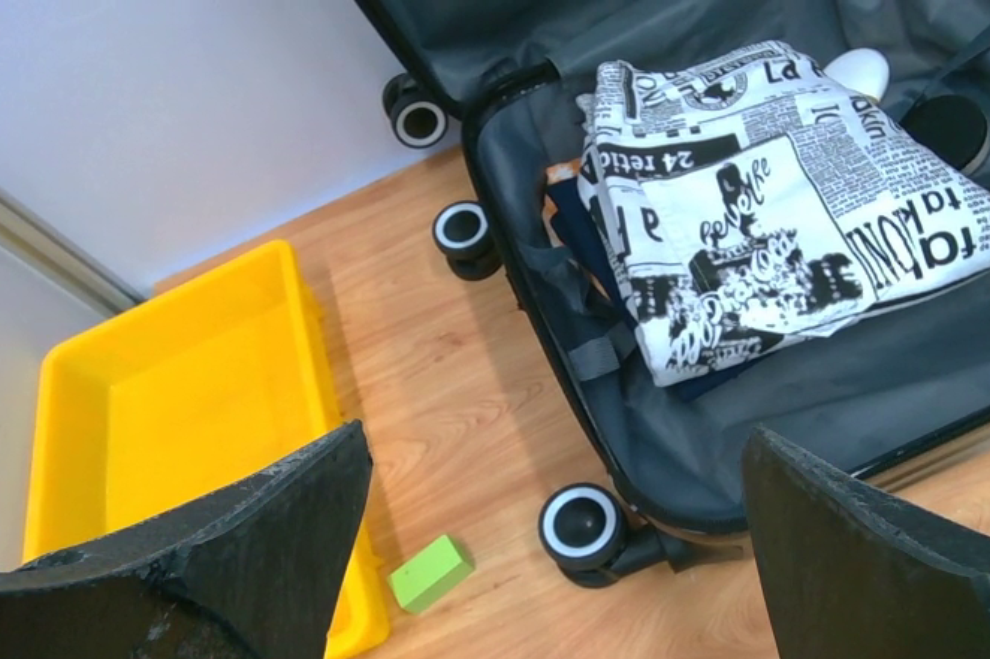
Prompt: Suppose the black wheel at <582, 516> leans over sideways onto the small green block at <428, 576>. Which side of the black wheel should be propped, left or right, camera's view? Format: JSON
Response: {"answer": "left"}

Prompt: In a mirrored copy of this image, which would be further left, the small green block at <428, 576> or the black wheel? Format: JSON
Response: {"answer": "the black wheel"}

